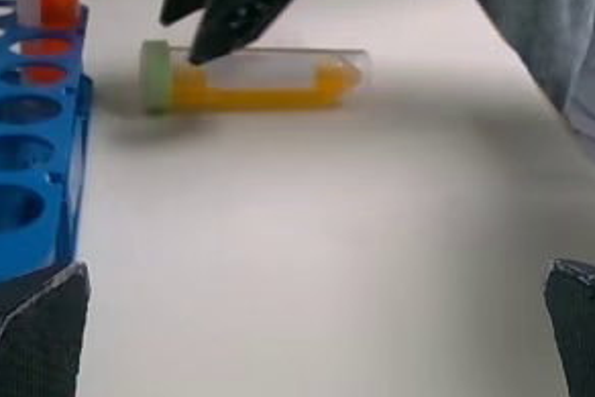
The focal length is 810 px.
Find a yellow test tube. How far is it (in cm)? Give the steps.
Pixel: (255, 80)
Edge pixels: (253, 49), (253, 110)
Size in the image = 110 - 49 = 61 px
True size ≈ 3.0 cm
Depth = focal length × true size / size in the image = 810 × 3.0 / 61 = 39.8 cm
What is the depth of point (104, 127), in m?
0.385
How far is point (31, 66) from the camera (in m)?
0.335
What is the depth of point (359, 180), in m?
0.358
